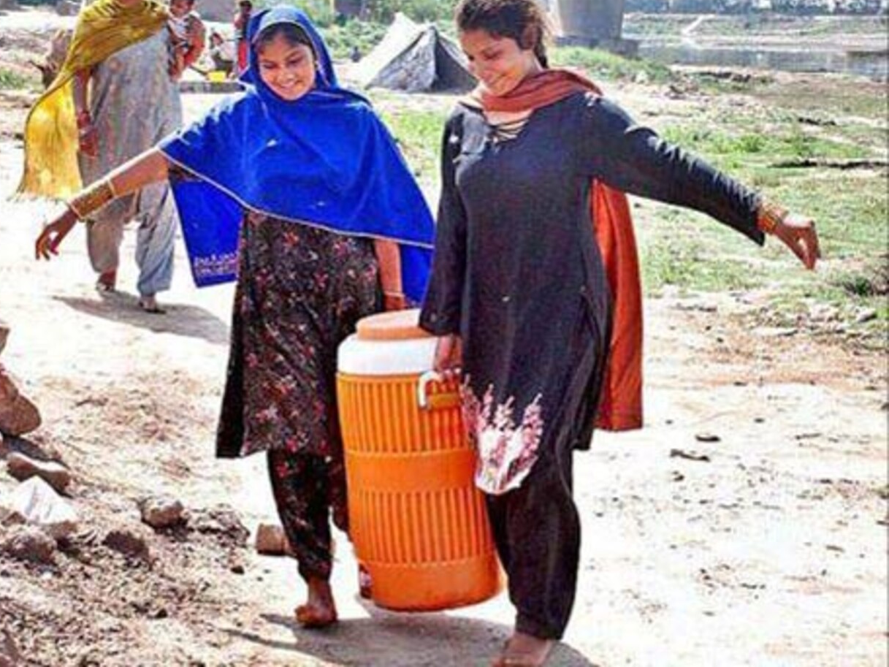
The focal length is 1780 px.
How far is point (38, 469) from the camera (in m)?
5.066
